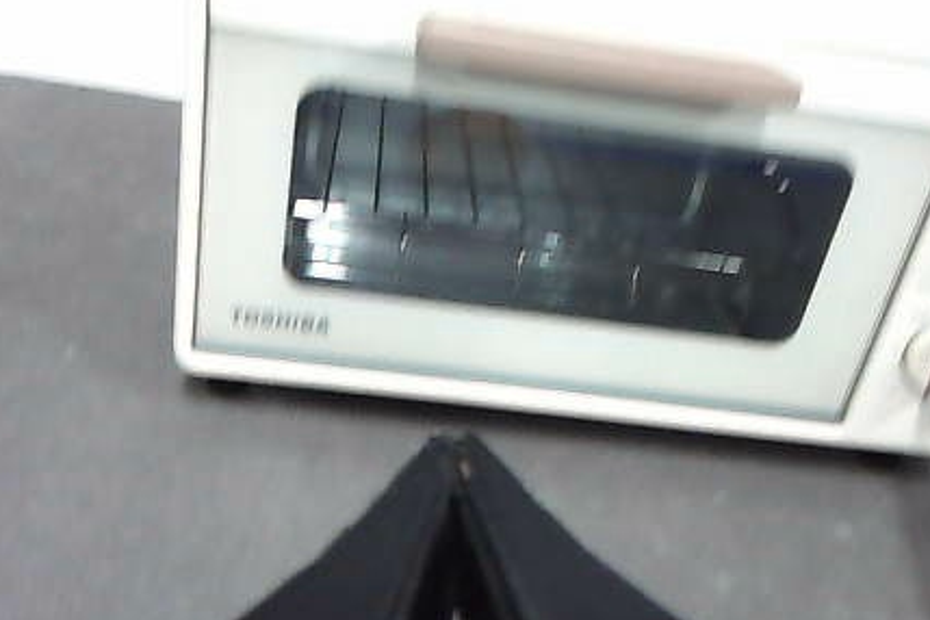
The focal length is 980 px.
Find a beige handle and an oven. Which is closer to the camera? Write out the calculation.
Beige handle: at (486, 48), depth ≈ 34.1 cm
Oven: at (404, 222), depth ≈ 39.3 cm
Compare the depths: 34.1 < 39.3
Answer: beige handle
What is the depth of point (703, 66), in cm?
34.8
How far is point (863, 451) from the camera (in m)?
0.488
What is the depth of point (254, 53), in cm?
35.5
